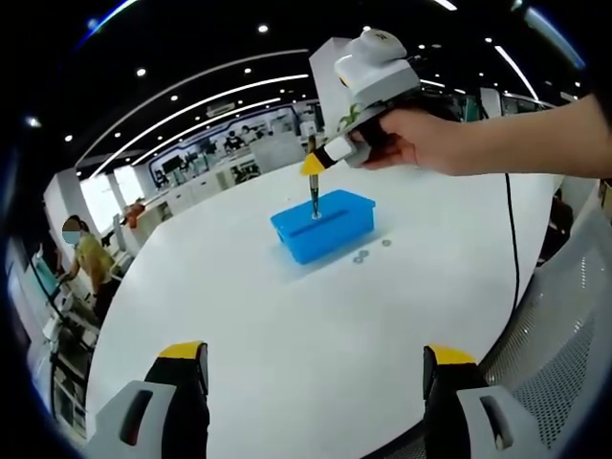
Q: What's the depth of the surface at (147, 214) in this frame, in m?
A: around 2.335 metres
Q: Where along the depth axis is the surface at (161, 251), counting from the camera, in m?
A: around 0.547 metres
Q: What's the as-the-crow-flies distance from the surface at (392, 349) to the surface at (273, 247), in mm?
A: around 292 millimetres
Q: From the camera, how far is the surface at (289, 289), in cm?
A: around 29.0 centimetres
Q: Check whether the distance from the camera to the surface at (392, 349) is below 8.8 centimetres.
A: no
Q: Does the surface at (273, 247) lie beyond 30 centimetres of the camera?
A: yes
